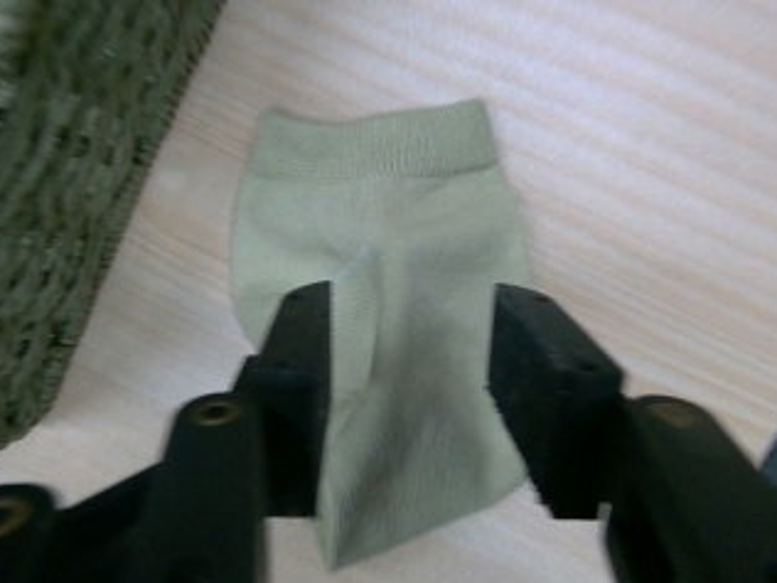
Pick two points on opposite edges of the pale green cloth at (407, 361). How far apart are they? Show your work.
Actual size ≈ 11.7 cm
Opposite edges: (333, 124), (456, 516)
Apparent size = √((456 - 333)² + (516 - 124)²) = 411 px
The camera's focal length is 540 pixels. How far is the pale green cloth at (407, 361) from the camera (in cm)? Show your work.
Distance = focal length · actual size / apparent size = 540 · 11.7 / 411 = 15.4 cm
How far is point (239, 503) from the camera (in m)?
0.055
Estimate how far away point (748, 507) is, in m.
0.054
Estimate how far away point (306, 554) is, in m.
0.160
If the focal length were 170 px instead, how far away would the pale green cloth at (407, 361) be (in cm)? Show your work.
Distance = focal length · actual size / apparent size = 170 · 11.7 / 411 = 4.8 cm
